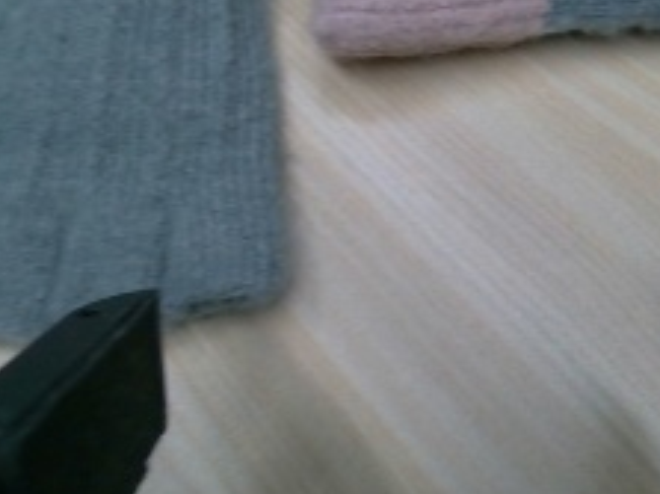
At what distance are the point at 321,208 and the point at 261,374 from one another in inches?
1.50

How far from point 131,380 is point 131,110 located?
83mm

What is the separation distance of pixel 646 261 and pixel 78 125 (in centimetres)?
12.4

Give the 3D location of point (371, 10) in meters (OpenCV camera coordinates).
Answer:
(0.009, -0.052, 0.142)

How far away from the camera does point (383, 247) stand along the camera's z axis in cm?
13.4

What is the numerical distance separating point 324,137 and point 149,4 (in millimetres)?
54

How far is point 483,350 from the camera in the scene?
0.397 feet

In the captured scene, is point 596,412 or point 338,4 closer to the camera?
point 596,412

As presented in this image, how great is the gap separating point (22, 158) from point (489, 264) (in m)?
0.103

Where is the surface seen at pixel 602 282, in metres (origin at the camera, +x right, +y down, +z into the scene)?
(0.054, 0.007, 0.124)

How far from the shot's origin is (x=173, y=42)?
0.154m

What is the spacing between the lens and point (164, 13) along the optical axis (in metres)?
0.158

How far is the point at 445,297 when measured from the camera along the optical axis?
0.417 ft

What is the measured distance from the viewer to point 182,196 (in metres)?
0.139

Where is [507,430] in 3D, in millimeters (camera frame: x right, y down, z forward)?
(32, 33, 114)

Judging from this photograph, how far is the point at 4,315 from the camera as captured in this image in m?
0.131

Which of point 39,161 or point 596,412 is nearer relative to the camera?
point 596,412

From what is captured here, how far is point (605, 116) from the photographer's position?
142mm

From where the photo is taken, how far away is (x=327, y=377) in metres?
0.123

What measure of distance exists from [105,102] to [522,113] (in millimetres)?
93

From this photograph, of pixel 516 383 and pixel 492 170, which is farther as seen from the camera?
pixel 492 170
